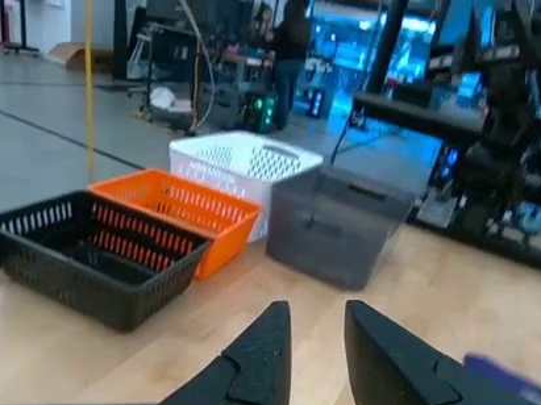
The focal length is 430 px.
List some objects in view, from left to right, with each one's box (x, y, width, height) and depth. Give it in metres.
- cardboard box: [47, 42, 66, 32]; 5.795 m
- orange plastic basket: [90, 168, 171, 112]; 0.488 m
- white plastic basket: [170, 131, 152, 111]; 0.666 m
- gray plastic bin: [267, 167, 148, 124]; 0.432 m

